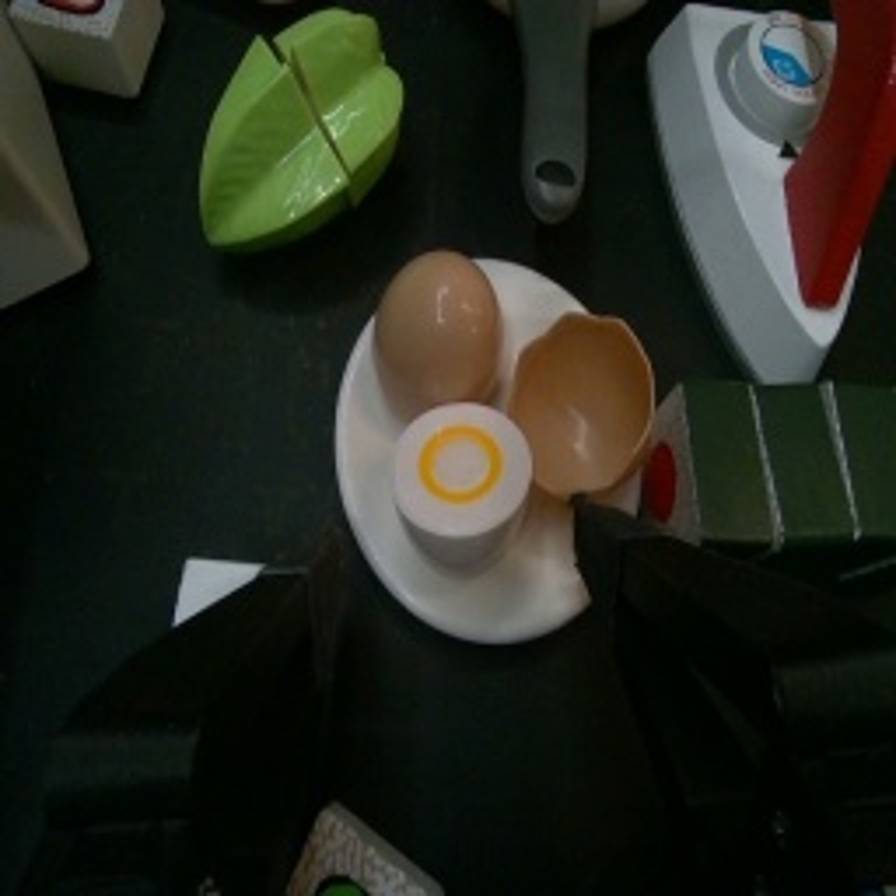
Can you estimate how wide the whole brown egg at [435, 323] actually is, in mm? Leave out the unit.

37

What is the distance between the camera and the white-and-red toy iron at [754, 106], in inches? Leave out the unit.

8.0

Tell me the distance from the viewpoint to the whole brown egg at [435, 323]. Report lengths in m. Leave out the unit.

0.160

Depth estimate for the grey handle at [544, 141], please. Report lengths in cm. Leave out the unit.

17.5

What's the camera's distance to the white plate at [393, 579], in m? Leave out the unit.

0.164

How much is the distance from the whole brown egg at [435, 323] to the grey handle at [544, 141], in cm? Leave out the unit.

6.0

